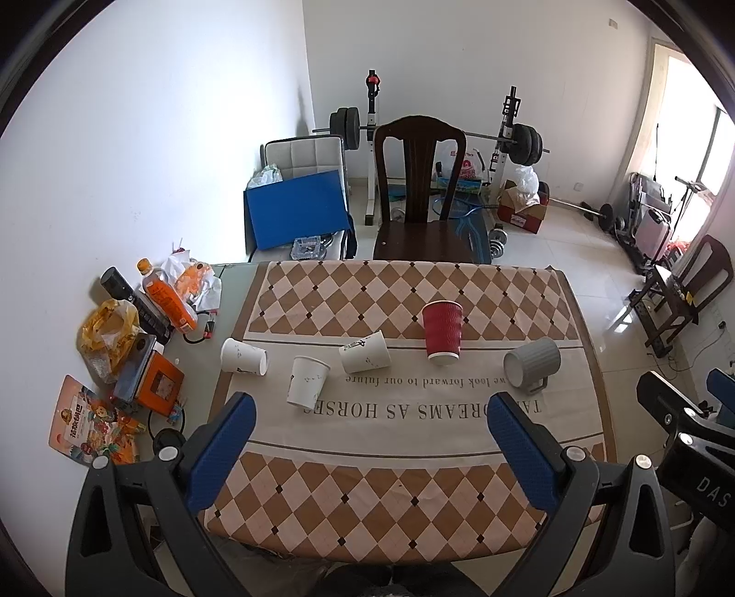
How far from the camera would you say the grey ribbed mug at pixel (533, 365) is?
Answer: 47.5 cm.
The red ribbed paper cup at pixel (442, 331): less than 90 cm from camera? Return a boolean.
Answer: True
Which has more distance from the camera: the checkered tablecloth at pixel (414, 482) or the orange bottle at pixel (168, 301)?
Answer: The orange bottle.
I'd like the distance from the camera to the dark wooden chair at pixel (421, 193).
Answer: 128.4 cm.
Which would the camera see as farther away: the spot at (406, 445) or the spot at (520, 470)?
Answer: The spot at (406, 445).
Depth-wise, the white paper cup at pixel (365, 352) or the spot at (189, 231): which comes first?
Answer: The white paper cup at pixel (365, 352).
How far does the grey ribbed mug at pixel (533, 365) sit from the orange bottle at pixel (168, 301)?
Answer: 79.8 cm.
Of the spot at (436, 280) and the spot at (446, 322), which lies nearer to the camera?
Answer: The spot at (446, 322).
